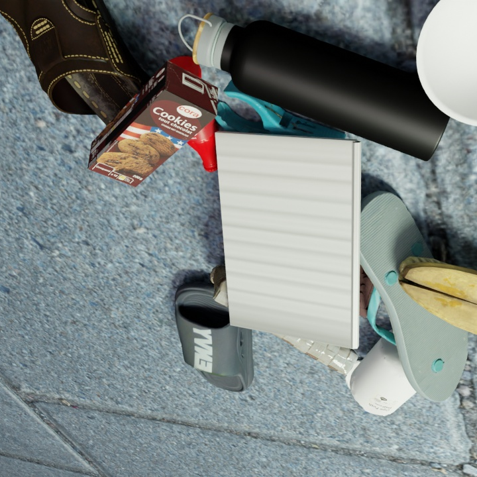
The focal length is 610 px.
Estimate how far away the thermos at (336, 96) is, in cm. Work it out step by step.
Edge pixels: (194, 38), (446, 128)
Real size across the line of sight ~ 21.9 cm
Apparent size = sqrt((446 - 194)**2 + (128 - 38)**2) = 268 px
Distance from the camera = focal length * real size / apparent size = 610 * 21.9 / 268 = 49.8 cm
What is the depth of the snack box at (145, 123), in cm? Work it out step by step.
Edge pixels: (202, 79), (110, 178)
Real size across the line of sight ~ 12.2 cm
Apparent size = sqrt((202 - 110)**2 + (178 - 79)**2) = 135 px
Distance from the camera = focal length * real size / apparent size = 610 * 12.2 / 135 = 55.1 cm
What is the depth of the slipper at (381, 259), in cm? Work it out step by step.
Edge pixels: (370, 193), (452, 393)
Real size across the line of sight ~ 23.2 cm
Apparent size = sqrt((452 - 370)**2 + (393 - 193)**2) = 216 px
Distance from the camera = focal length * real size / apparent size = 610 * 23.2 / 216 = 65.5 cm
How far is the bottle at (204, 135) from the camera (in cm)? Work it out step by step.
Edge pixels: (185, 55), (211, 172)
Real size across the line of sight ~ 11.6 cm
Apparent size = sqrt((211 - 185)**2 + (172 - 55)**2) = 120 px
Distance from the camera = focal length * real size / apparent size = 610 * 11.6 / 120 = 59.0 cm
